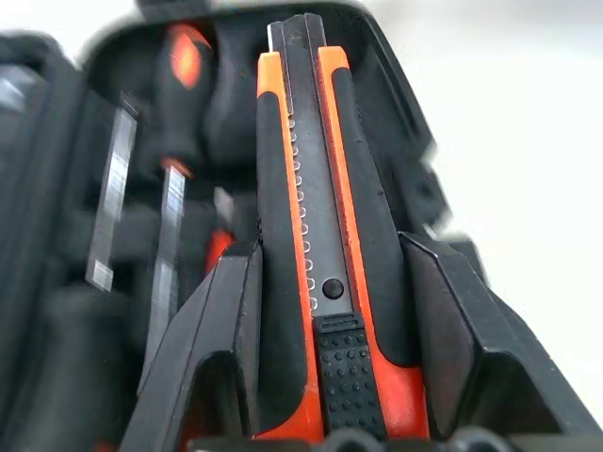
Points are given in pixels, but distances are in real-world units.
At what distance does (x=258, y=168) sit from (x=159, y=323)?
5.7 centimetres

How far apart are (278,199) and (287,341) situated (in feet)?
0.12

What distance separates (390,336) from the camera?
7.8cm

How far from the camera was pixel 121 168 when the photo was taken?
14.6 cm

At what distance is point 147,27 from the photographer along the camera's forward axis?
18.4 centimetres

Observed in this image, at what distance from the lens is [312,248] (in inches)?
3.48

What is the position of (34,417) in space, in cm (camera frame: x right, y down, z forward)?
(-7.0, 5.0, 9.6)

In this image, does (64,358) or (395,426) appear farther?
(64,358)

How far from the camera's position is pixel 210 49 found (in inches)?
7.08

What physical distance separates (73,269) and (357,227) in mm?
97

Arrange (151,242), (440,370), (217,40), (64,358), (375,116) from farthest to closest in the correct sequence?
(217,40), (375,116), (151,242), (64,358), (440,370)

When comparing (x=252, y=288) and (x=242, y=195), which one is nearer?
(x=252, y=288)

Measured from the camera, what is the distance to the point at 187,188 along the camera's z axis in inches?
5.50

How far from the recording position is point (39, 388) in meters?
0.10

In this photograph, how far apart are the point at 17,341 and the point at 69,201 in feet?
0.17

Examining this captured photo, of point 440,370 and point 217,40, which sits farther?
point 217,40

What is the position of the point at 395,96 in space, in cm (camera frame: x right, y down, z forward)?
(3.8, -5.3, 15.1)

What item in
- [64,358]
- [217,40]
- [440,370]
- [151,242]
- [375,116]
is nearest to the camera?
[440,370]

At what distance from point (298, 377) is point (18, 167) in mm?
136

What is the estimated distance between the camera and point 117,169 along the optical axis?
146 mm

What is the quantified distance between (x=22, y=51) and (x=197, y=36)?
0.285 feet

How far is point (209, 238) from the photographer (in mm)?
126

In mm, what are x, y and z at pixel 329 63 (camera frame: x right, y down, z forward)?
(8, -50, 113)
